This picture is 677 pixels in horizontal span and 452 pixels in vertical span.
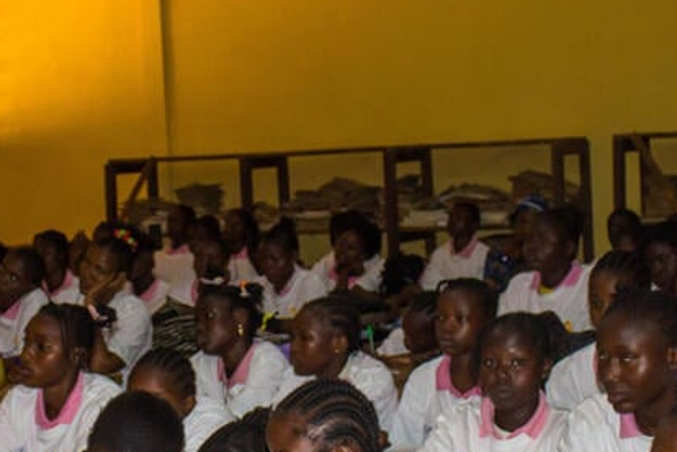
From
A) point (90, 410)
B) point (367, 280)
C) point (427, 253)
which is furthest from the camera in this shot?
point (427, 253)

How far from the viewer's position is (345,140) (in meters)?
10.7

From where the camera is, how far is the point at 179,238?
975cm

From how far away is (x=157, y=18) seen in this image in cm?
1118

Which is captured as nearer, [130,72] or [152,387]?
[152,387]

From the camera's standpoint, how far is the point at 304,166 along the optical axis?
10962 millimetres

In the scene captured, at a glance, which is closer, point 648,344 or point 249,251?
point 648,344

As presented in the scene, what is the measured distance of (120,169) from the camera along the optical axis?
1097cm

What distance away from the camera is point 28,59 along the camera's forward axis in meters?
11.7

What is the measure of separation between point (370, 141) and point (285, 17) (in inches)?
44.1

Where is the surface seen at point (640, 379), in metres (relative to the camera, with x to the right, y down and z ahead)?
(0.76, 0.39, 3.82)

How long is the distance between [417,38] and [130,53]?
92.1 inches

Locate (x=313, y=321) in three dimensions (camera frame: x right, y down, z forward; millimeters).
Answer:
(-86, 322, 5014)

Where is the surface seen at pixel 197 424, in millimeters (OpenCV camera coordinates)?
(-431, 606, 4515)

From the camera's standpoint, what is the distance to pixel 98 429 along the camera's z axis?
3.18 meters

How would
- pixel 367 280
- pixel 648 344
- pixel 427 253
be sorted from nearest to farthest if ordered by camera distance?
pixel 648 344 → pixel 367 280 → pixel 427 253

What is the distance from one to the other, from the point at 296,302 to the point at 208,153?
3.02 metres

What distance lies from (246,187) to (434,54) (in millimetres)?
1610

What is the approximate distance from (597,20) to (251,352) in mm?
5218

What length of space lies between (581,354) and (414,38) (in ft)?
18.4

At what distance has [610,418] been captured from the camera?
395 cm

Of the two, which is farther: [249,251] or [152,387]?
[249,251]

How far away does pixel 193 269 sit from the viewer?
934cm
